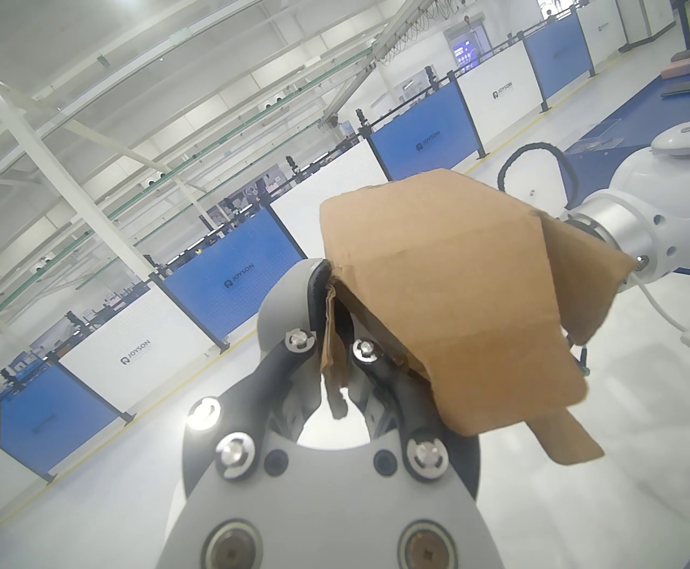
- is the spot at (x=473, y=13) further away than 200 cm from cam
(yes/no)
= Yes
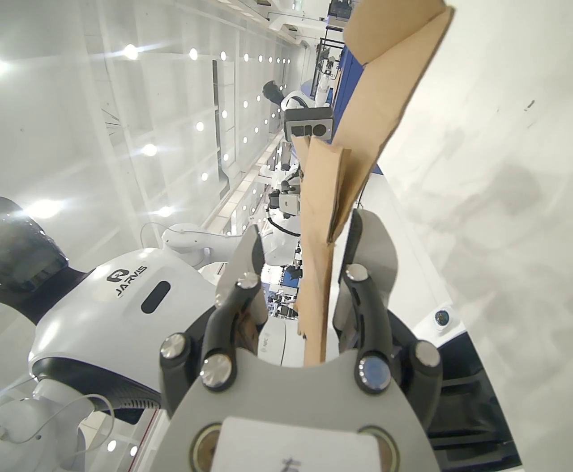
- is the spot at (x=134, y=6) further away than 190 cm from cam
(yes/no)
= Yes
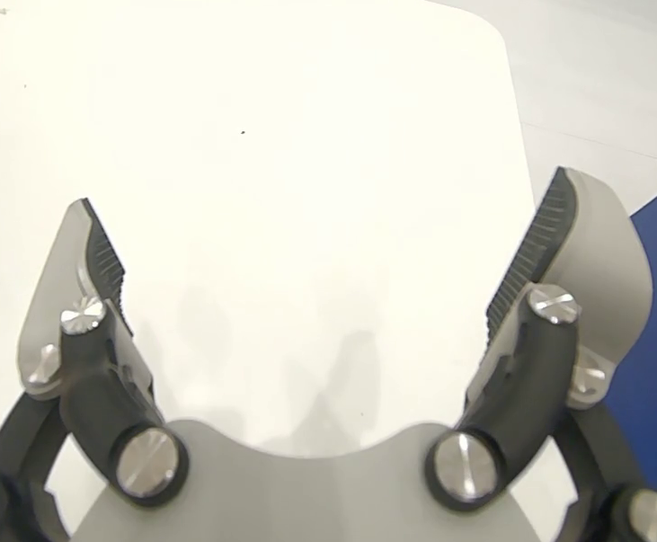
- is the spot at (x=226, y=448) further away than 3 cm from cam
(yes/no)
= Yes
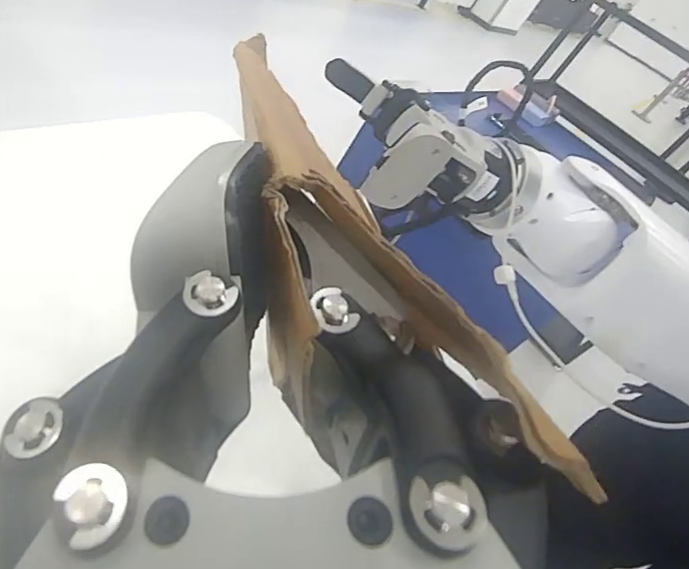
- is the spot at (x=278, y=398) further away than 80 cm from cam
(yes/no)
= No
